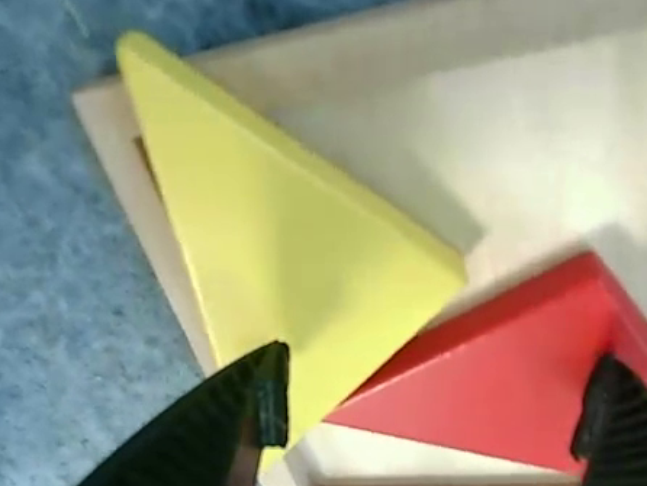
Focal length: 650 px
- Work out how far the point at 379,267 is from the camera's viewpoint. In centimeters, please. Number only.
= 11.3
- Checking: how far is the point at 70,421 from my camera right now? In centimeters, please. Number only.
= 17.7
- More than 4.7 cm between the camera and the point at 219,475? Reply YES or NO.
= YES
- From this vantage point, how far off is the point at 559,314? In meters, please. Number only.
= 0.111
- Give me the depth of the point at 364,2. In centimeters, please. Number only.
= 10.1
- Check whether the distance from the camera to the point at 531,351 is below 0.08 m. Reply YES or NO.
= NO
